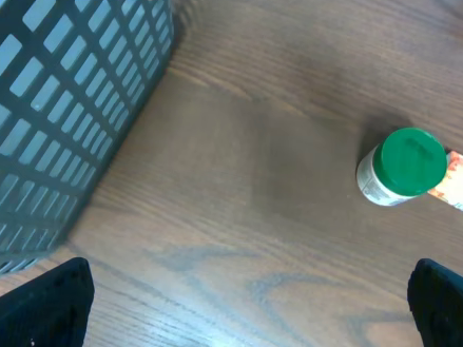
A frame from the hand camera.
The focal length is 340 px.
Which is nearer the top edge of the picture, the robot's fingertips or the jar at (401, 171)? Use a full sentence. The jar at (401, 171) is closer to the top edge than the robot's fingertips.
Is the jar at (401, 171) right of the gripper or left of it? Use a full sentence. To line up with the jar at (401, 171), the gripper must shift right.
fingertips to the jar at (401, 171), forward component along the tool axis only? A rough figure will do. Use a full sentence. The axial distance from the jaws to the jar at (401, 171) is 9 inches.
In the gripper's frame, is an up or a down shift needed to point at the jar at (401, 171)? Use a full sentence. To aim directly at the jar at (401, 171), the end effector must shift, in its own frame, down.
